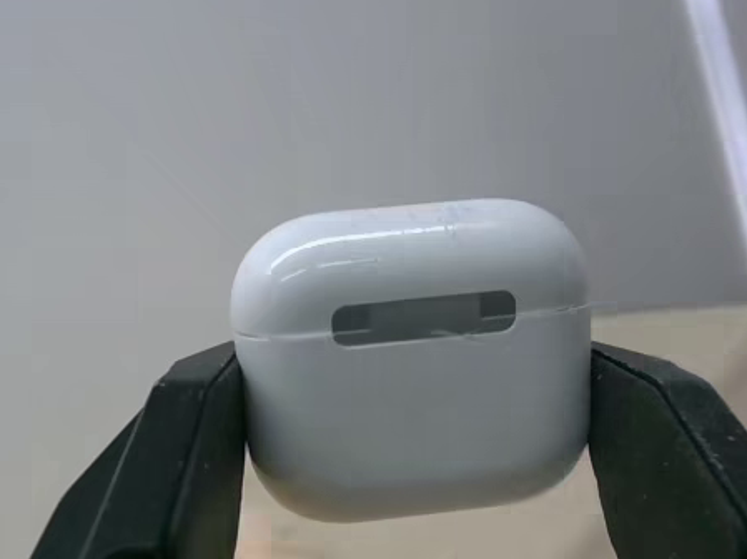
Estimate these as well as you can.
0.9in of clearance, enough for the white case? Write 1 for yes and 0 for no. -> 0
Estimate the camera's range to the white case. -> approx. 3.4in
